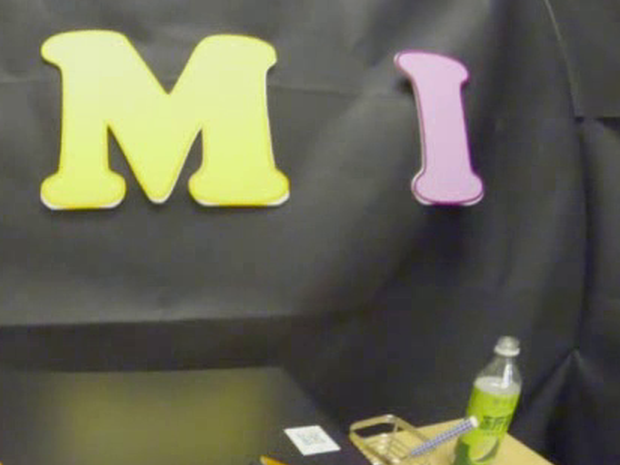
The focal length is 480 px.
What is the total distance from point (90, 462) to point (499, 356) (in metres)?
0.468

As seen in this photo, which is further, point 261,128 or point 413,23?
point 413,23

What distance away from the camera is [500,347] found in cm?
53.5

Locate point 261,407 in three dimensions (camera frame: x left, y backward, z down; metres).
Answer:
(0.032, -0.364, 0.159)

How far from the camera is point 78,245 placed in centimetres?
57.0

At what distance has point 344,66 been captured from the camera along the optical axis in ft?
2.488

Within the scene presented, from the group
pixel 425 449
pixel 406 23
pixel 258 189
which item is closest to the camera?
pixel 425 449

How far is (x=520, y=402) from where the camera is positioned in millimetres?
926

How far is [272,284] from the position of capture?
26.64 inches

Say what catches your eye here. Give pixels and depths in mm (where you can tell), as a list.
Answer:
- toaster oven (123, 455): 261 mm
- booth wall (123, 275): 592 mm
- small clear container (394, 452)
- green bottle (487, 413): 509 mm

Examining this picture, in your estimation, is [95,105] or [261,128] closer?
[95,105]

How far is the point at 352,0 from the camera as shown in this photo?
2.557 feet

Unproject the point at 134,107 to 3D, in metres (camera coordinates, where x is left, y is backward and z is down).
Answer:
(0.229, -0.618, -0.204)

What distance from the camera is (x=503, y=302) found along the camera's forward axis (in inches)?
34.60

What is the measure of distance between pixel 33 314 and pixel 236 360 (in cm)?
29.0

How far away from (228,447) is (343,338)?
45.2 cm

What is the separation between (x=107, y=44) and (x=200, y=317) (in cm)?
47.0

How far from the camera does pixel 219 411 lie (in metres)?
0.347
